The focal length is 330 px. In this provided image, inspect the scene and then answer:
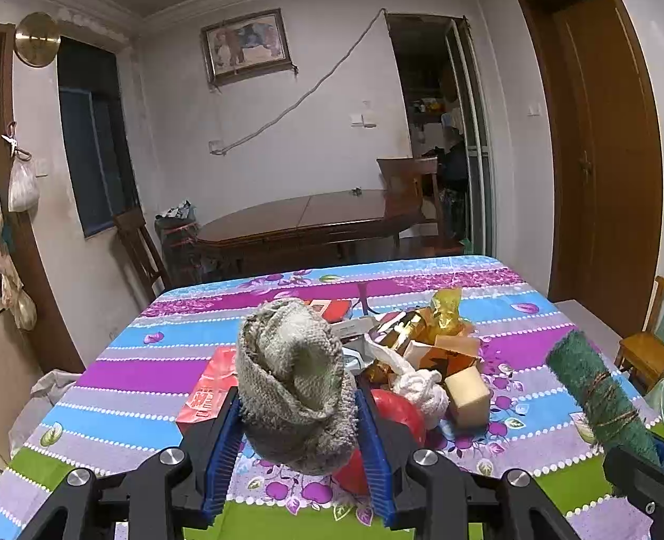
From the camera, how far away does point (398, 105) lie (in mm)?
2021

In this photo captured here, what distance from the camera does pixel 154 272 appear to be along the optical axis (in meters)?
1.759

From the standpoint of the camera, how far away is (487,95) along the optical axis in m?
1.961

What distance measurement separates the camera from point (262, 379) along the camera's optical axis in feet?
0.309

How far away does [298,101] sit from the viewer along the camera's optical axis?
2005mm

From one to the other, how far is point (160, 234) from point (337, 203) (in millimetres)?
1282

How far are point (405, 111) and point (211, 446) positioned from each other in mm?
2344

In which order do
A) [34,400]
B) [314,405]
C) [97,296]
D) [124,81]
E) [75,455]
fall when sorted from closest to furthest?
[314,405] < [75,455] < [34,400] < [97,296] < [124,81]

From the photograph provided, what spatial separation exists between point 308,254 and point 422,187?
1207 millimetres

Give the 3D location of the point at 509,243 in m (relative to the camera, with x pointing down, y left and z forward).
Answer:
(-0.245, -1.400, 2.279)

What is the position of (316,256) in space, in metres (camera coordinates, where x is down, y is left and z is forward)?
(-0.051, 0.056, 1.202)

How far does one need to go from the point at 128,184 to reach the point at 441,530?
2.490m

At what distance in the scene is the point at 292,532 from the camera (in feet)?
0.572

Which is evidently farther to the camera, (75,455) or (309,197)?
(309,197)

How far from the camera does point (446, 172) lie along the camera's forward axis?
2644mm

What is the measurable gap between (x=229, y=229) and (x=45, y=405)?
1.240 meters

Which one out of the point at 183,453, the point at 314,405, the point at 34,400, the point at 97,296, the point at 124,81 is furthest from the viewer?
the point at 124,81

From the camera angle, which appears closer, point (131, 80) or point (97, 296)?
point (97, 296)

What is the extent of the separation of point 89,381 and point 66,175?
141.0 centimetres

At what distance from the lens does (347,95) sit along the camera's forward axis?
1997mm

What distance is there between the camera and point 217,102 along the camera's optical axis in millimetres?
1981

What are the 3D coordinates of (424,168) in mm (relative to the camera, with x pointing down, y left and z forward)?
(-669, -603, 1981)

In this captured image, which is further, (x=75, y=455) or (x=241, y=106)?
(x=241, y=106)
